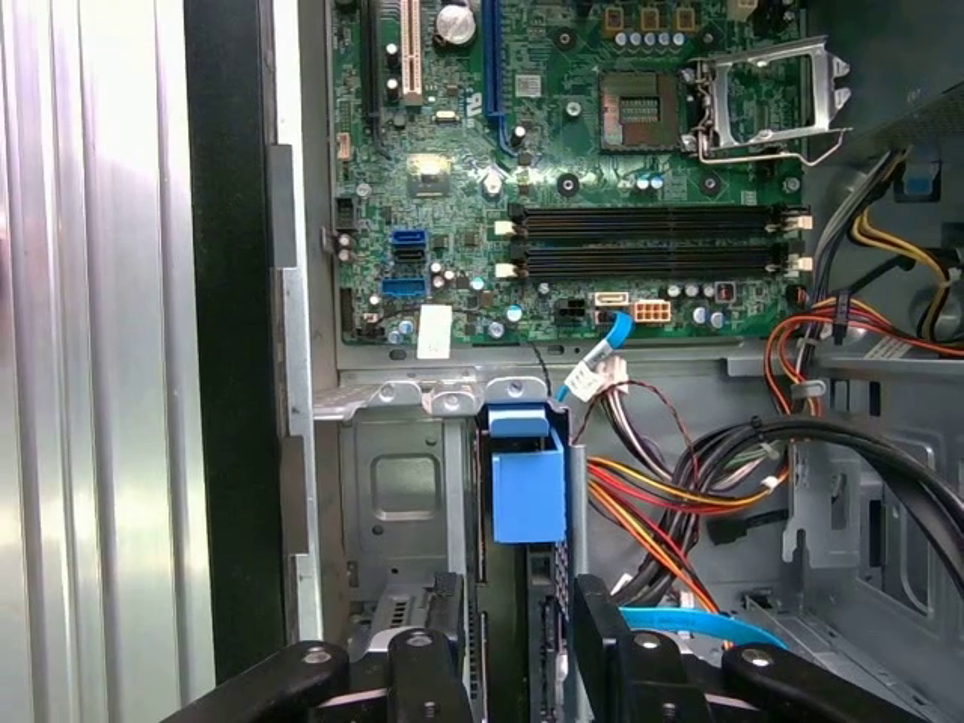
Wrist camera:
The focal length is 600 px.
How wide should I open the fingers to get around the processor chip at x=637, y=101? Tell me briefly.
Probably around 40mm.
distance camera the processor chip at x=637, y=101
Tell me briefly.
Somewhere near 305mm.
